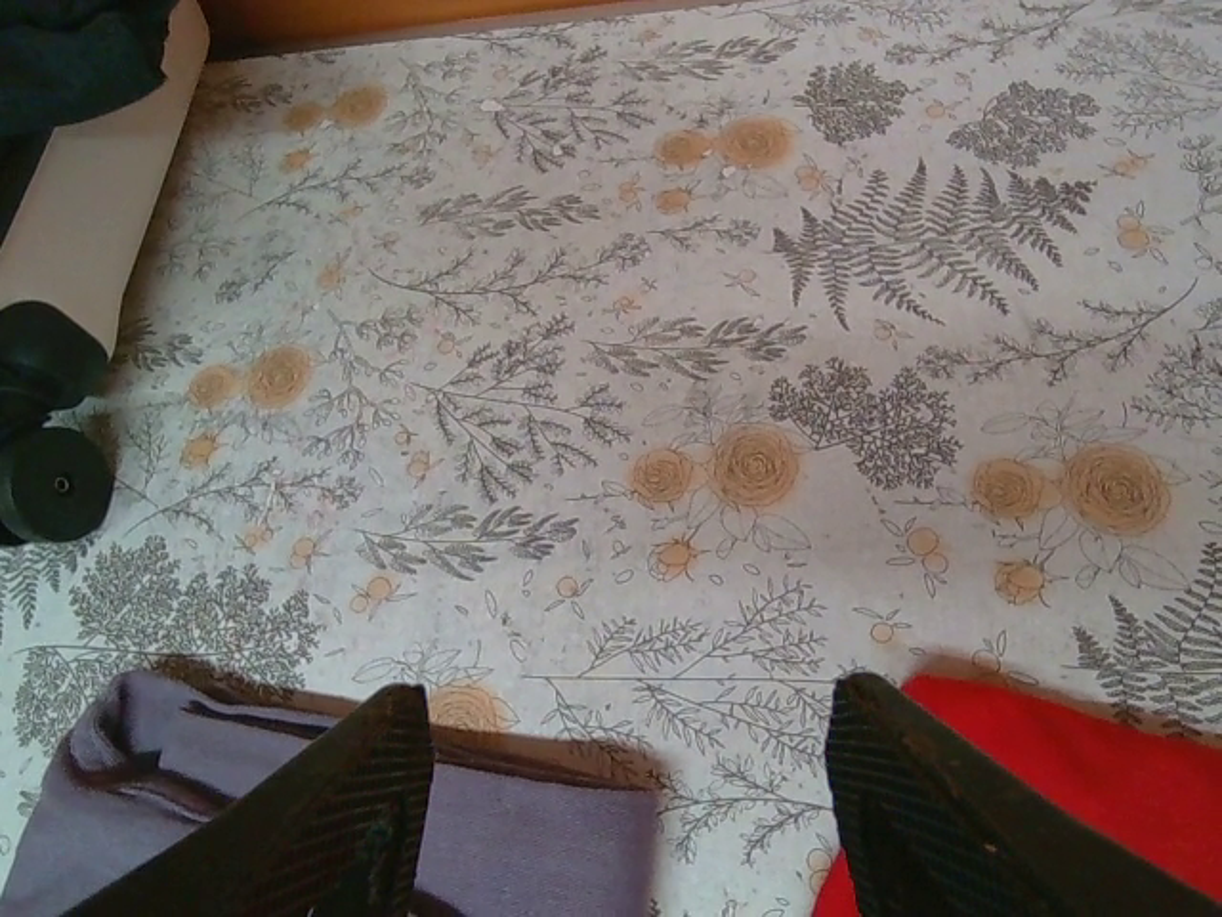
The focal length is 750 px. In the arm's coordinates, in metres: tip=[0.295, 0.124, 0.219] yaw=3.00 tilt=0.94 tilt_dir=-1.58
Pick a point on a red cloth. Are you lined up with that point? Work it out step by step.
Red cloth: pixel (1148, 791)
Spot straight below the gripper: (723, 793)
Error right in the image ≈ 0.138 m
Error up in the image ≈ -0.004 m
Image right, in the arm's axes = (cos(yaw), sin(yaw)) = (cos(3.00), sin(3.00)) = (-0.990, 0.141)
Image up, in the arm's axes = (-sin(yaw), cos(yaw)) = (-0.141, -0.990)
Move = error right · image right + error up · image up = 0.138 · (-0.990, 0.141) + (-0.004) · (-0.141, -0.990) = (-0.136, 0.023) m
New position = tip + move = (0.295, 0.124) + (-0.136, 0.023) = (0.159, 0.147) m
Length of the move = √((-0.136)² + 0.023²) = 0.138 m
Lined up (within 0.02 m)? 0.138 ≥ 0.02, so no
